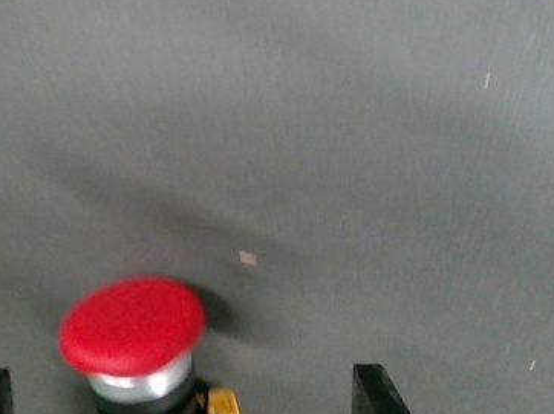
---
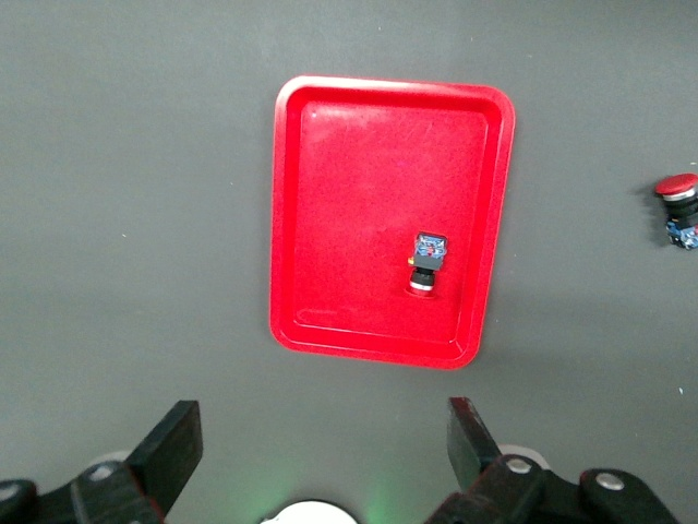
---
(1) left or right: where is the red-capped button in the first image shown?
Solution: left
